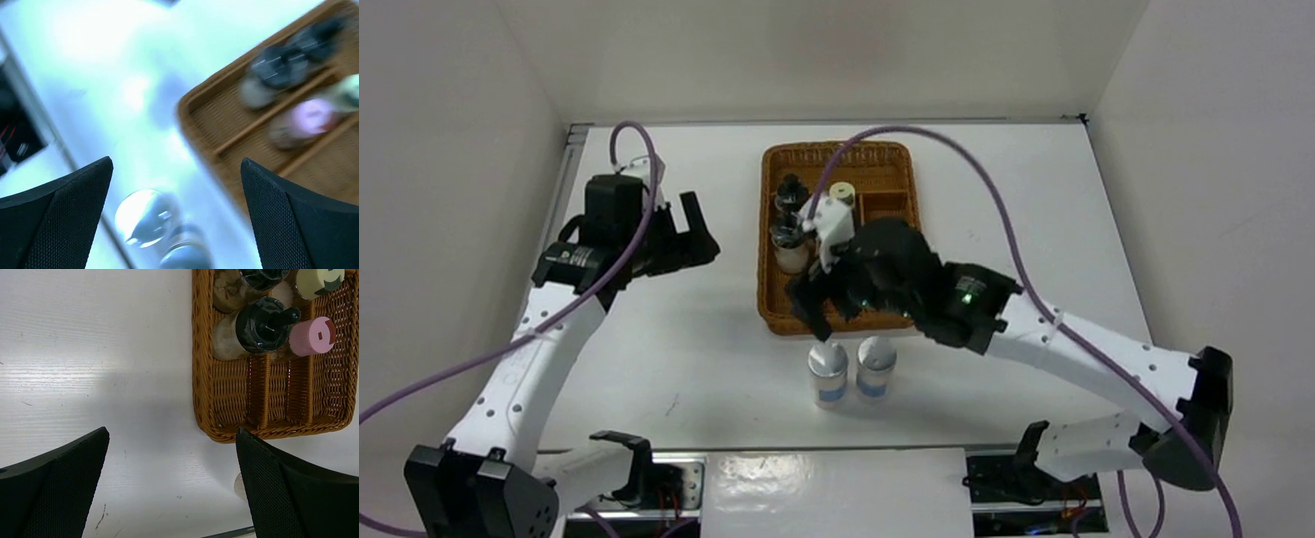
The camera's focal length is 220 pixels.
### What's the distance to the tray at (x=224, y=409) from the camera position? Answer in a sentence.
It's 37.0 cm away.

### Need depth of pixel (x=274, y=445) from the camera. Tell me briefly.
Looks like 42.0 cm.

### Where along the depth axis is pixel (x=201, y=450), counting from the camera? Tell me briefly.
Roughly 37.2 cm.

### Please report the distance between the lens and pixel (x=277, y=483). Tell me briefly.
Somewhere near 8.3 cm.

